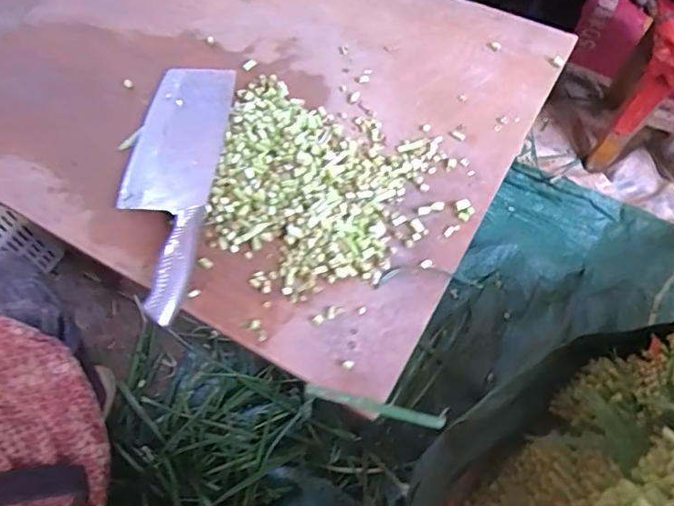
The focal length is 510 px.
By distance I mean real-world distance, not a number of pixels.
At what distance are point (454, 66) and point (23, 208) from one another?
0.47 meters

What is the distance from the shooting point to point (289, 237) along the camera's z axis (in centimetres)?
46.4

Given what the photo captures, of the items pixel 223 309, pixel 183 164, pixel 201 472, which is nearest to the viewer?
pixel 223 309

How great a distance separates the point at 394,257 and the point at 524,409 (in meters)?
0.37

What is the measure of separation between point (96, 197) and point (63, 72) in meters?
0.19

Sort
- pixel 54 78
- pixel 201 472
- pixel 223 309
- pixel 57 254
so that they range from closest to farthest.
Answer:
pixel 223 309 → pixel 54 78 → pixel 201 472 → pixel 57 254

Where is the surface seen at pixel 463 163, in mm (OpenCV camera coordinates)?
(123, -86, 505)

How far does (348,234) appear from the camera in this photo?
0.46 meters

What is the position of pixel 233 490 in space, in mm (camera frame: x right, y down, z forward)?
(-138, 315, 659)

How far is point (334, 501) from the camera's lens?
67.9 cm

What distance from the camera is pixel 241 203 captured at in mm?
470

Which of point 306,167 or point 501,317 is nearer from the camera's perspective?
point 306,167

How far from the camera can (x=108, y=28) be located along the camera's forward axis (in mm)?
593

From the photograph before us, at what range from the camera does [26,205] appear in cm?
47.8

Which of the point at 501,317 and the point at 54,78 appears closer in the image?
the point at 54,78

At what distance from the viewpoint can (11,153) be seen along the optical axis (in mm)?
503

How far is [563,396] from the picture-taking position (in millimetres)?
688

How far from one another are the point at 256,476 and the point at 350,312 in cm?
35.3

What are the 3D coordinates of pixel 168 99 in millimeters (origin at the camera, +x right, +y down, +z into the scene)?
(-175, -160, 528)

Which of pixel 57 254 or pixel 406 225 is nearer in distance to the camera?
pixel 406 225

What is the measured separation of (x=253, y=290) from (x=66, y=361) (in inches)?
8.36

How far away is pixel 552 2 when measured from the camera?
1014 mm

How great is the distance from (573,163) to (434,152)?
22.78 inches
